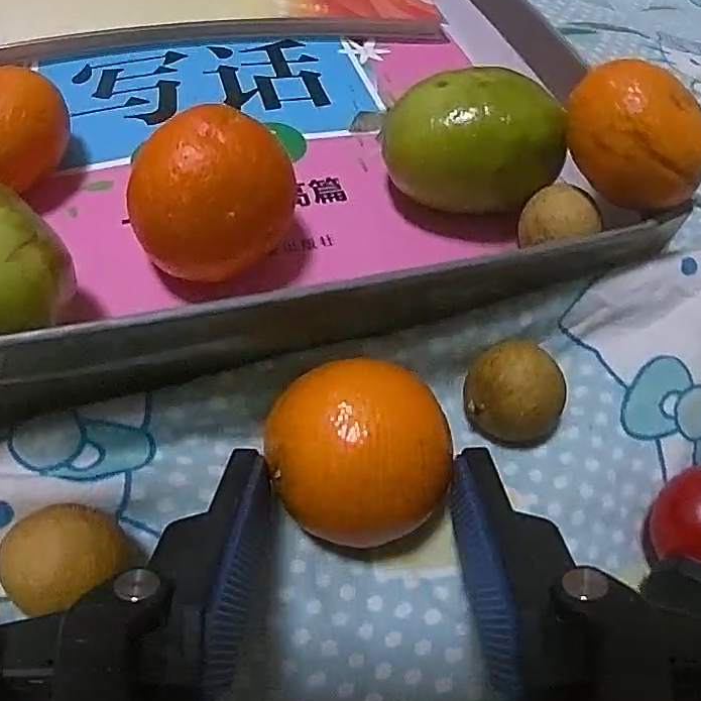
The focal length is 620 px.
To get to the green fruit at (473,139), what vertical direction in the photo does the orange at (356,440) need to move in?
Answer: up
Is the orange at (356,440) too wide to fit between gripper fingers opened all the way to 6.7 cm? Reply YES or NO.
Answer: NO
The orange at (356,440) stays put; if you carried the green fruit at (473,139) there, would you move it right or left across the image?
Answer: left
